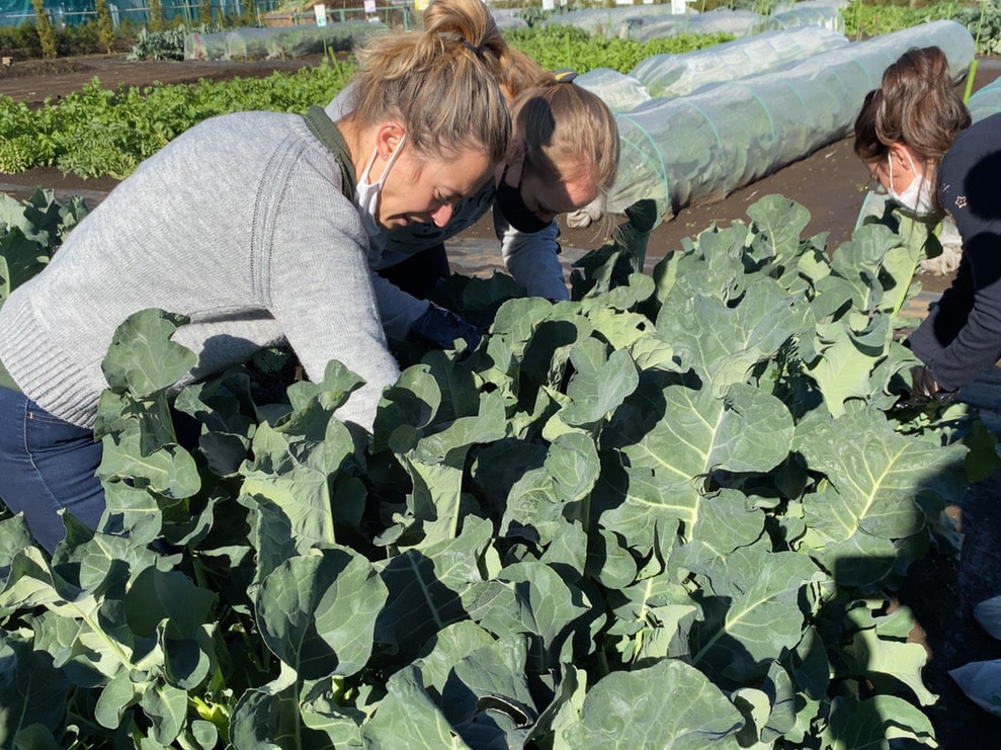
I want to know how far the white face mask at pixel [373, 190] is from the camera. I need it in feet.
4.9 ft

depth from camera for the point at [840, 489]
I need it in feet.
5.0 ft

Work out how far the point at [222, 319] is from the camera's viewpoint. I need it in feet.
5.0 ft

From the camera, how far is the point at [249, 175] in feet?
4.6 ft

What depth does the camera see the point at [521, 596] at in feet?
4.1 ft

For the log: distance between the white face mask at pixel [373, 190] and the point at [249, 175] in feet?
0.6 ft

